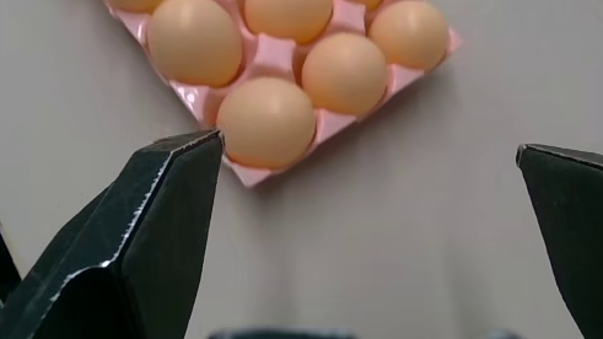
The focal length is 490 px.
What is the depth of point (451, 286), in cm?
20.5
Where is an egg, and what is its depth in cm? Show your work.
Location: (267, 116)
Edge pixels: (216, 123), (315, 123)
Apparent size = 315 − 216 = 99 px
Actual size ≈ 4.2 cm
Distance = focal length × actual size / apparent size = 490 × 4.2 / 99 = 20.8 cm
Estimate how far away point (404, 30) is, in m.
0.234
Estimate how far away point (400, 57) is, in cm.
23.4
